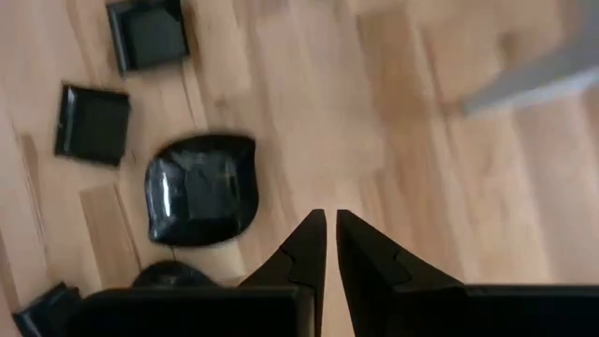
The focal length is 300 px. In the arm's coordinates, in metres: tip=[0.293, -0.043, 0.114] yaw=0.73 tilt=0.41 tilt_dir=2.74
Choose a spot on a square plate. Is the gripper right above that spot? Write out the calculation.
Square plate: at (146, 20)
Spot straight below the gripper: (348, 194)
Gap right in the picture: about -0.166 m
Gap up in the picture: about 0.142 m
Picture right, in the arm's axes = (cos(yaw), sin(yaw)) = (cos(0.73), sin(0.73)) = (0.745, 0.667)
Picture up, in the arm's axes = (-sin(yaw), cos(yaw)) = (-0.667, 0.745)
Move = gap right * picture right + gap up * picture up = -0.166 * (0.745, 0.667) + 0.142 * (-0.667, 0.745) = (-0.218, -0.005) m
Goal = tip + move = (0.293, -0.043) + (-0.218, -0.005) = (0.075, -0.048) m
Length of the move = sqrt((-0.218)^2 + (-0.005)^2) = 0.218 m
Lined up (within 0.02 m)? 0.218 >= 0.02, so no
